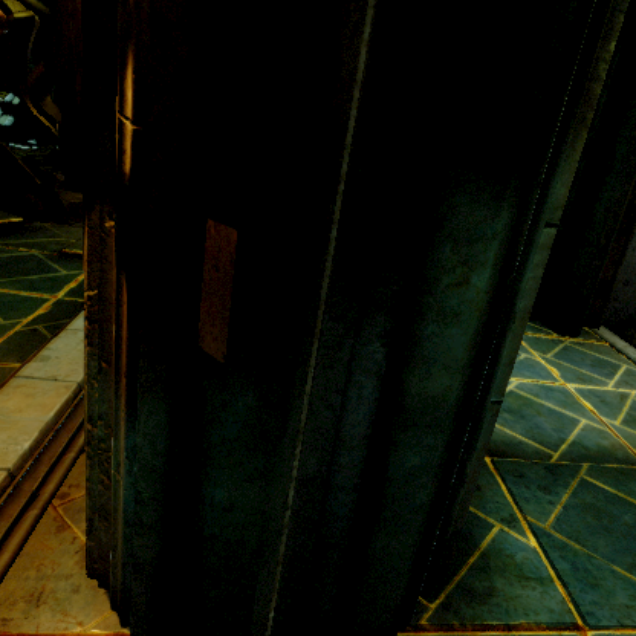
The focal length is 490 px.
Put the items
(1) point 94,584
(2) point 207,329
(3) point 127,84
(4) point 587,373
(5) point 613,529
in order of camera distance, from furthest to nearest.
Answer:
(4) point 587,373
(5) point 613,529
(1) point 94,584
(3) point 127,84
(2) point 207,329

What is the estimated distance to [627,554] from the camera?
2.04 m

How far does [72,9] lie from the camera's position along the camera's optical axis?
3.46 ft

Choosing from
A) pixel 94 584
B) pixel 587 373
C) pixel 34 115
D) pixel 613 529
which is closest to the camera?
pixel 34 115

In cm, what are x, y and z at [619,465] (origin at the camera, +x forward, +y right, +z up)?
(266, 173, -84)

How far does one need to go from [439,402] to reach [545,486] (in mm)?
1627

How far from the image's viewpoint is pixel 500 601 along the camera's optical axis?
1.76 metres

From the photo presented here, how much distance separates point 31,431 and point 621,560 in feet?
8.23

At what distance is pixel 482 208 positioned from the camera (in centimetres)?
99

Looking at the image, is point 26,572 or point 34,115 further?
point 26,572

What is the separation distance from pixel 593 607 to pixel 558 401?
5.64 ft

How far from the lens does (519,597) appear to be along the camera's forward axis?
1.79 m

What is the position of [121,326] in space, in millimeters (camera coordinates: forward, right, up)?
(1249, -470, -17)

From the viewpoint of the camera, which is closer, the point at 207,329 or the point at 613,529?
the point at 207,329

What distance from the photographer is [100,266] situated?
1269 millimetres

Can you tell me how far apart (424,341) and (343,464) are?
0.36 m

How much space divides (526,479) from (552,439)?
0.53m

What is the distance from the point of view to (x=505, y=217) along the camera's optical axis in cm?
102

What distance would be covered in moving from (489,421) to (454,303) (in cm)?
67

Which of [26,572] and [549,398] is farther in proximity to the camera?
[549,398]

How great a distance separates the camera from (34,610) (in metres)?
1.59

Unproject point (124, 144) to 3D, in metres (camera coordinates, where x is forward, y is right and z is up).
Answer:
(1.09, -0.41, 0.38)

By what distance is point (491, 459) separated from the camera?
2554 millimetres
